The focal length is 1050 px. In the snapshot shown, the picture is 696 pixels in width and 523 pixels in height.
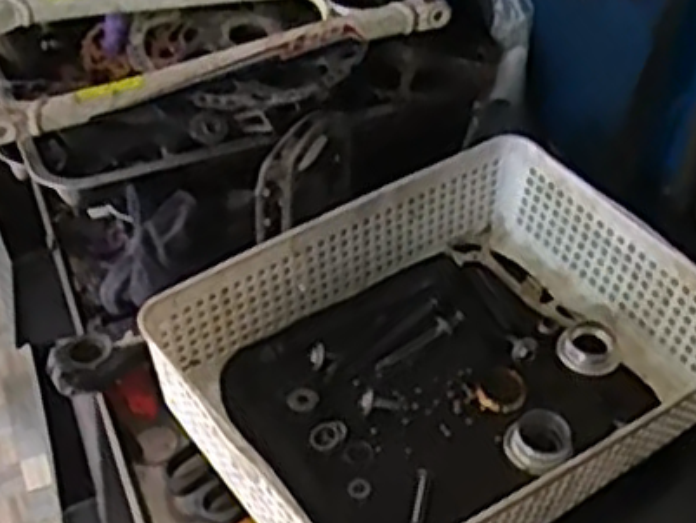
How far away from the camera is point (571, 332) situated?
74.1 centimetres

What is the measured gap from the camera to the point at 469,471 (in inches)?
26.07

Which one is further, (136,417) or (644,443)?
(136,417)

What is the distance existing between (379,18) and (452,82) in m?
0.080

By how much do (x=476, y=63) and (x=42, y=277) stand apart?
18.88 inches

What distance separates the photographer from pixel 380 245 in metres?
0.771

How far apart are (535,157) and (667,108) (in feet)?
0.317

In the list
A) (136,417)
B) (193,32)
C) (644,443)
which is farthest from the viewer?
(193,32)

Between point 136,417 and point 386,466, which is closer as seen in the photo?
point 386,466

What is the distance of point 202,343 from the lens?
70.8 centimetres

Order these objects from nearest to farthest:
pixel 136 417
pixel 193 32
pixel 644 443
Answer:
pixel 644 443 → pixel 136 417 → pixel 193 32

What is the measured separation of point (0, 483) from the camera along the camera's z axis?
1.661 meters

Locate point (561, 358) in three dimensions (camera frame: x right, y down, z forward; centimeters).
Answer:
(14.8, 6.8, 73.1)

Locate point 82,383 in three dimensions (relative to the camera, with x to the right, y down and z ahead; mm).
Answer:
(-188, 86, 736)

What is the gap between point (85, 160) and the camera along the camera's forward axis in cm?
80.7

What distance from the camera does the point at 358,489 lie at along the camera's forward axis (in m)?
0.653

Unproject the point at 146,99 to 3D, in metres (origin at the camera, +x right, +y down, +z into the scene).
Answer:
(-0.154, -0.124, 0.807)

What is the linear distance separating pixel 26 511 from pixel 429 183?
3.794ft

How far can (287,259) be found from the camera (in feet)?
2.360

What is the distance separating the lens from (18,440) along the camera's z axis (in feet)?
5.638

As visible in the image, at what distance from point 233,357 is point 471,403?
167mm

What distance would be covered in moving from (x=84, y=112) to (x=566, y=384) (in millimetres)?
409
